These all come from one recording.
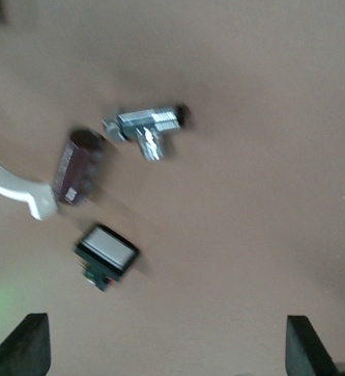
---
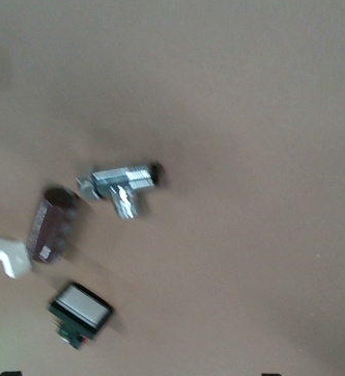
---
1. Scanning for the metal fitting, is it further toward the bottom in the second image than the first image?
yes
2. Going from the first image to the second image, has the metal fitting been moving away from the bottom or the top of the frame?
the top
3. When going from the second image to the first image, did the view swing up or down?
down
